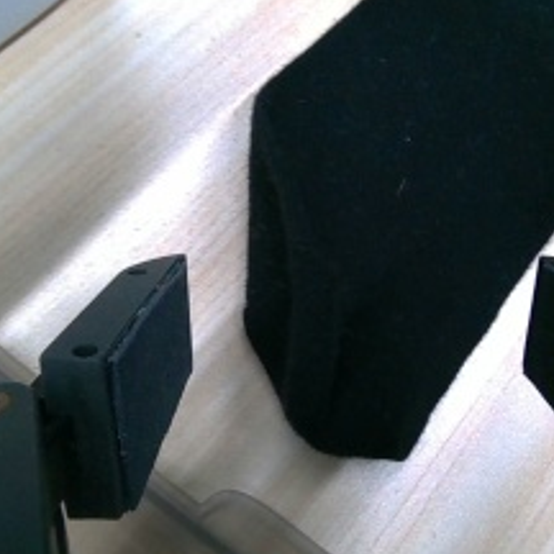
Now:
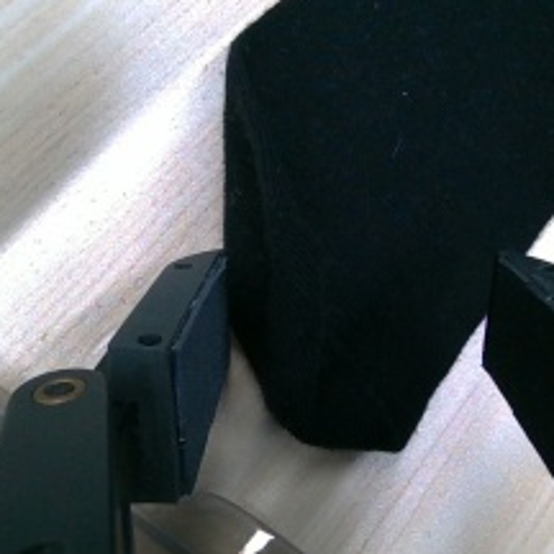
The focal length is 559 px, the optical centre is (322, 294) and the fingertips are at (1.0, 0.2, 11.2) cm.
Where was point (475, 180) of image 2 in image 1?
[475, 214]
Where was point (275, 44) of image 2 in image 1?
[294, 96]
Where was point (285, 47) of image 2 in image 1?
[303, 98]
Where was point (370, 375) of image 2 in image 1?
[380, 389]
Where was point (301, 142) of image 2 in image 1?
[320, 179]
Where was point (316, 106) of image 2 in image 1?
[333, 147]
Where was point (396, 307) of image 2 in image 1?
[403, 327]
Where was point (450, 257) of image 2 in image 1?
[451, 283]
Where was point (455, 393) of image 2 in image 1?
[455, 407]
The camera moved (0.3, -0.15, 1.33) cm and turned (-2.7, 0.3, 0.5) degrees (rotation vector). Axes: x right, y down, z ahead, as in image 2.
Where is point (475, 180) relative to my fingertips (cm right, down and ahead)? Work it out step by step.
Same point in image 1: (475, 214)
Lens distortion: small
With the camera's turn undone = (475, 214) rotated by (2.7, -0.3, -0.5) degrees = (472, 186)
Parallax in y = 186 - 180 = 6 px, too small to triangulate
Depth by eye ≈ 12.2 cm
Right of the camera = (x - centre x) * depth / focal length = (475 - 322) * 12.2 / 559 = 3.3 cm
Down from the camera = (y - centre y) * depth / focal length = (180 - 294) * 12.2 / 559 = -2.5 cm
Offset = (right, down, depth) - fingertips = (3.3, -2.5, 12.2) - (1.0, 0.2, 11.2) = (2.3, -2.7, 1.0) cm
Is that point where the fingertips would close? no
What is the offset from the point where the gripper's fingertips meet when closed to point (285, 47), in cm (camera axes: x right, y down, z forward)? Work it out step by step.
Same point in image 1: (303, 98)
Lens distortion: small
With the camera's turn undone = (303, 98) rotated by (2.7, -0.3, -0.5) degrees = (298, 68)
Parallax in y = 68 - 47 = 21 px
Pixels from centre = 68 - 294 = -226 px
Depth = (focal length * move down - pixels from centre * move ahead) / parallax = (559 * (-0.15) - (-226) * 1.33) / 21 = (-83.85 - (-300.58)) / 21 = 216.73 / 21 = 10.3 cm
Right of the camera = (x - centre x) * depth / focal length = (285 - 322) * 10.3 / 559 = -0.7 cm
Down from the camera = (y - centre y) * depth / focal length = (47 - 294) * 10.3 / 559 = -4.6 cm
Offset = (right, down, depth) - fingertips = (-0.7, -4.6, 10.3) - (1.0, 0.2, 11.2) = (-1.7, -4.8, -0.9) cm
Is that point where the fingertips would close? no
